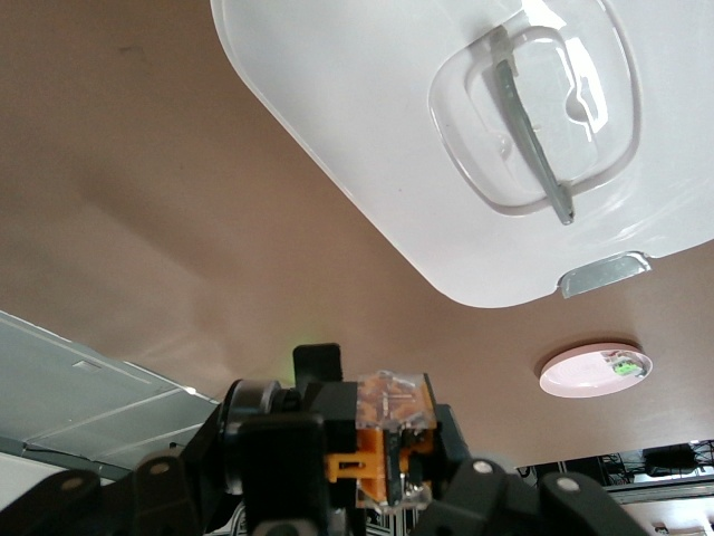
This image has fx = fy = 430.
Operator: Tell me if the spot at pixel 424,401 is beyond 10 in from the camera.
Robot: no
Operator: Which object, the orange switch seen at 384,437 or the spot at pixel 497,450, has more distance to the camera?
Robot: The spot at pixel 497,450 is more distant.
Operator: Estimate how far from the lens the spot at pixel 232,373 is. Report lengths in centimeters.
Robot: I'd say 81.0 cm.
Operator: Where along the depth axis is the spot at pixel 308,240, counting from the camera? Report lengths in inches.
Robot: Roughly 20.8 in from the viewpoint.
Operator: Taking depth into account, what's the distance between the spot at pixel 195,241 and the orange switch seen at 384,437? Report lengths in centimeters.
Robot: roughly 47.3 cm
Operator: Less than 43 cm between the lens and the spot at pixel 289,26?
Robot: yes
